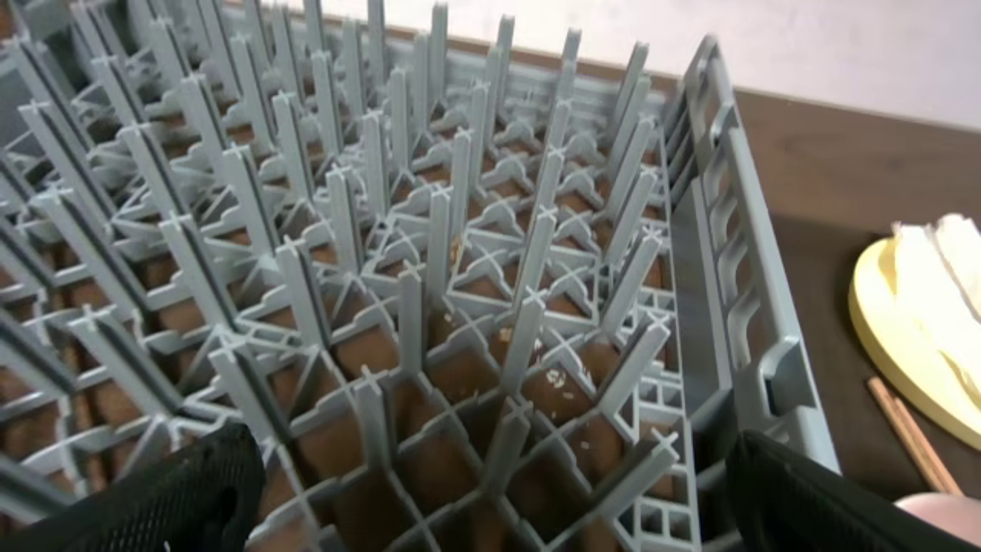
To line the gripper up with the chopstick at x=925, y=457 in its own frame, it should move 10 inches to the right and 6 inches down.
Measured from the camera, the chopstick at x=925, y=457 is 11 inches away.
